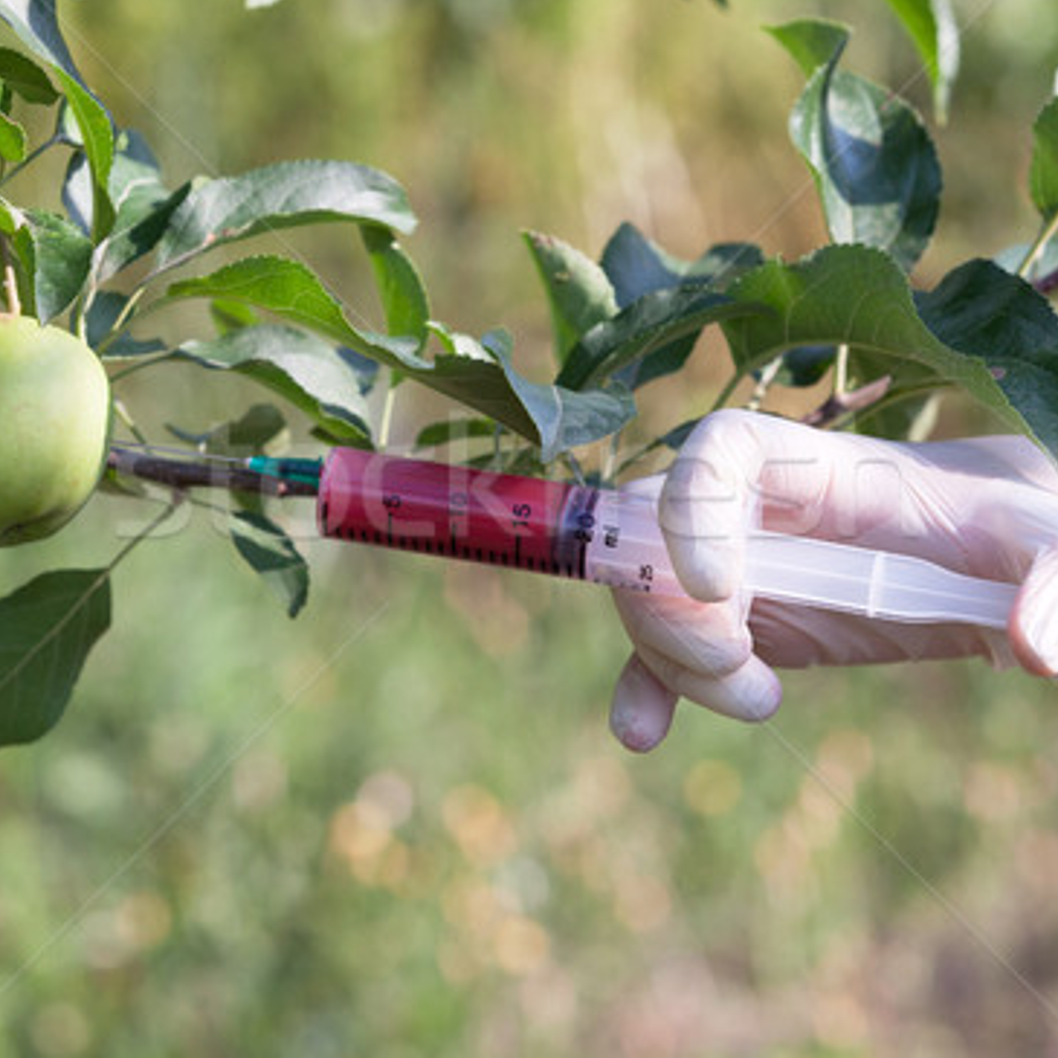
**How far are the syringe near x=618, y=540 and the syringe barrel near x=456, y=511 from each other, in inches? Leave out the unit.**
1.6

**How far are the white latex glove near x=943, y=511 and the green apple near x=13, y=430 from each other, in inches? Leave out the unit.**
9.0

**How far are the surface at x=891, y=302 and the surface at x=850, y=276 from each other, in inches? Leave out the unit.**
0.4

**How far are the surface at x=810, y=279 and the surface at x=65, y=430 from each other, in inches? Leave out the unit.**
6.5

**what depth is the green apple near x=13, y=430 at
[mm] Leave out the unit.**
507

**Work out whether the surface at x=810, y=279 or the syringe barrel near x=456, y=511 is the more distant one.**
syringe barrel near x=456, y=511

